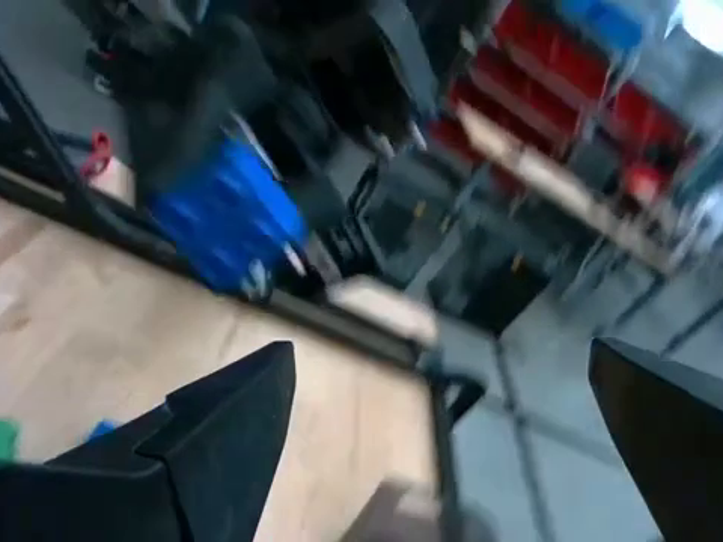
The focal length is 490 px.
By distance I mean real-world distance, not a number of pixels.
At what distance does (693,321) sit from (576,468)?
1.992m

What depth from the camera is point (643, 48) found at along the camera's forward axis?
11.443 ft

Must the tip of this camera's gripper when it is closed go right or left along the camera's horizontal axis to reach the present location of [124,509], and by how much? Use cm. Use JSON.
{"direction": "left", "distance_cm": 4.1}

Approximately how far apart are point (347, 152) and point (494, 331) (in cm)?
261.4

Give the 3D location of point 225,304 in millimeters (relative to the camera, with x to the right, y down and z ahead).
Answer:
(-175, 44, 645)

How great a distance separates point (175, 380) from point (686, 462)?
52.0 centimetres

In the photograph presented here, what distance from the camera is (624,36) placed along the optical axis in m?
3.332

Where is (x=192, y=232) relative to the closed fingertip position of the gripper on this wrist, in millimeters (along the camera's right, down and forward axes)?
(-69, -31, 42)

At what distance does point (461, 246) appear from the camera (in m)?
2.616

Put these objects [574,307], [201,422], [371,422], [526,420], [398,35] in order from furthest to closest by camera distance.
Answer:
[574,307]
[526,420]
[371,422]
[398,35]
[201,422]

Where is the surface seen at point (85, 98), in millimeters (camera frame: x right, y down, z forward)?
(-1271, -797, 2332)

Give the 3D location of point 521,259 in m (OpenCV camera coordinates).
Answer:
(0.826, -0.057, 2.436)

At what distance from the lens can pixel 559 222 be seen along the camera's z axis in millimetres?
3486

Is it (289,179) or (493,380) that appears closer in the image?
(289,179)

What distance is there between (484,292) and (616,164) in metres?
1.800

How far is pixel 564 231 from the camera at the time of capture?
3507 mm

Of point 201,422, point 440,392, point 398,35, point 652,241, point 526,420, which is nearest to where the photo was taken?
point 201,422

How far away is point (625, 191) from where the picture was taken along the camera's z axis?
3.456m

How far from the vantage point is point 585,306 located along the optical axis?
3639 mm

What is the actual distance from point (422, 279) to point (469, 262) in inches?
14.25

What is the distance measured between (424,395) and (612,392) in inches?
25.41

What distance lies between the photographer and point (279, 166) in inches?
9.10

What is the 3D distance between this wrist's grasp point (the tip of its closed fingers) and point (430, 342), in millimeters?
685

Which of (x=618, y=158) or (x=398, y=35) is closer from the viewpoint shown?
(x=398, y=35)

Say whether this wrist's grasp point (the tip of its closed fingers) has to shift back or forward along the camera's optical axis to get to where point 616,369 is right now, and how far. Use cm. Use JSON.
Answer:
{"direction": "back", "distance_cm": 2.1}

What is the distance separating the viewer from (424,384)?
2.382 feet
